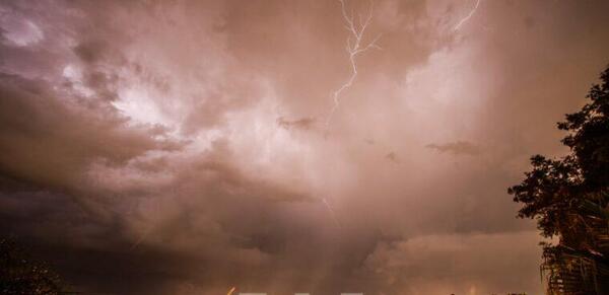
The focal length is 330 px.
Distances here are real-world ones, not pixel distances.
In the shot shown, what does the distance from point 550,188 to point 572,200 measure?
1.66m

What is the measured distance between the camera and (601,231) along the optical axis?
6305 millimetres

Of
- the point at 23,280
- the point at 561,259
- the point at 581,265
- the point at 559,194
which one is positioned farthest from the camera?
the point at 23,280

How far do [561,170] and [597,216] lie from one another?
700 centimetres

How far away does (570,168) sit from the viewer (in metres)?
12.0

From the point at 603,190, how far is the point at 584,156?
17.9 feet

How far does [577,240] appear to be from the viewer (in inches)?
295

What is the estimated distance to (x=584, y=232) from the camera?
7070 millimetres

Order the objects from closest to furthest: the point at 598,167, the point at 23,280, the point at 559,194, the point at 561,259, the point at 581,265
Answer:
the point at 581,265
the point at 561,259
the point at 598,167
the point at 559,194
the point at 23,280

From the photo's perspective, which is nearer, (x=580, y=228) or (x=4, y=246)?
(x=580, y=228)

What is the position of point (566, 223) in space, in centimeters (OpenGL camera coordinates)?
(674, -196, -847)

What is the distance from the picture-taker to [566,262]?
681 cm

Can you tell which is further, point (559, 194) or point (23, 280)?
point (23, 280)

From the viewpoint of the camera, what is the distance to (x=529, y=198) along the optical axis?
1286cm

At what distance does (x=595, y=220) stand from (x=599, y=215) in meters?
0.81

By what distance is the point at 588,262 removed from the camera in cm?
600

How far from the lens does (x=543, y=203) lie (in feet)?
40.2

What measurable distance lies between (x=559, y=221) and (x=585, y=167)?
241 centimetres

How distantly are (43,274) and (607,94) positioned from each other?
1161 inches

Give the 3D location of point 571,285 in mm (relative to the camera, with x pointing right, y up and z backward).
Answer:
(6157, -3178, -7590)

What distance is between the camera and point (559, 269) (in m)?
7.43

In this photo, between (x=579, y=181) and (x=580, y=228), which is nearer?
(x=580, y=228)

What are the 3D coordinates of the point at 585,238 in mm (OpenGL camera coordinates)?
(5899, -1920, -6930)
